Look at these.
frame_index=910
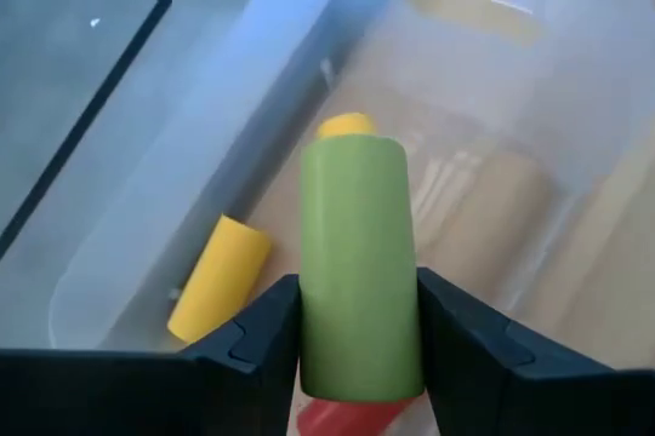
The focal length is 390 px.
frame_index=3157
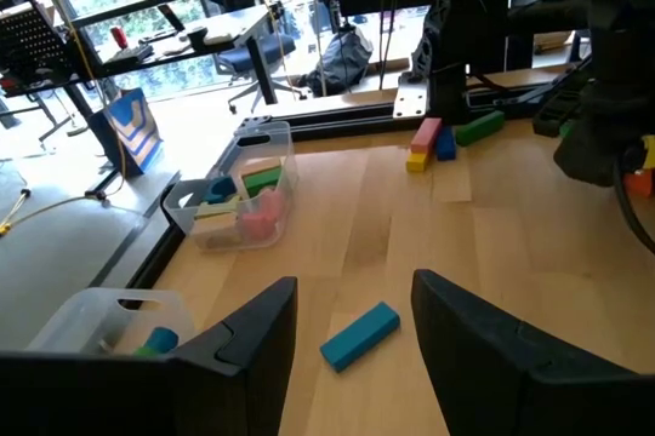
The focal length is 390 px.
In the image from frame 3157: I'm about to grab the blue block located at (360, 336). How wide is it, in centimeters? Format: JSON {"value_cm": 2.7}
